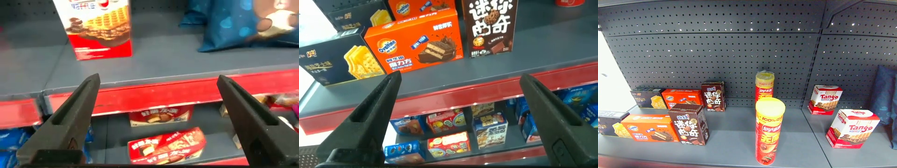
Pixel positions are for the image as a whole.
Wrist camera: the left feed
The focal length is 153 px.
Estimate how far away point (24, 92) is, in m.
0.221
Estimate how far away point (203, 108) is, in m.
0.707
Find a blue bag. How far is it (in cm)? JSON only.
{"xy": [238, 23], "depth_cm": 24.7}
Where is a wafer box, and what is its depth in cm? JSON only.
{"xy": [100, 28], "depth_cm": 25.4}
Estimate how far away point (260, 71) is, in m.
0.249
